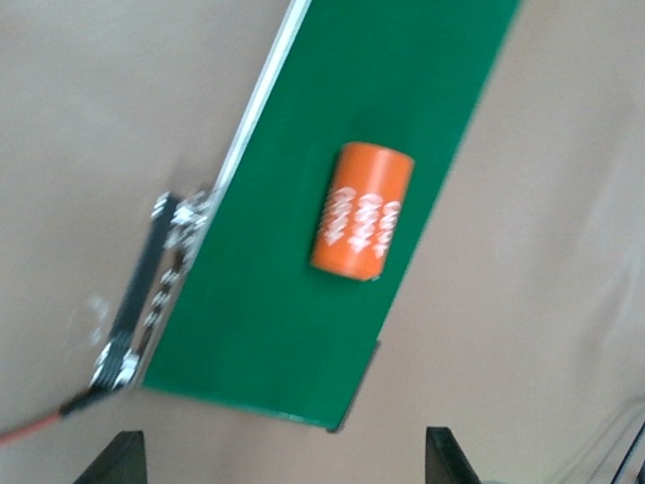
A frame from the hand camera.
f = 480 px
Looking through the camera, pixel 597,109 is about 0.510 m away.
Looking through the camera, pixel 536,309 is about 0.521 m away.
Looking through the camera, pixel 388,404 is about 0.459 m away.
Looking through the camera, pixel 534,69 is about 0.464 m away.
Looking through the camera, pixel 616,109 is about 0.521 m away.
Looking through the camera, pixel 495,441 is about 0.529 m away.
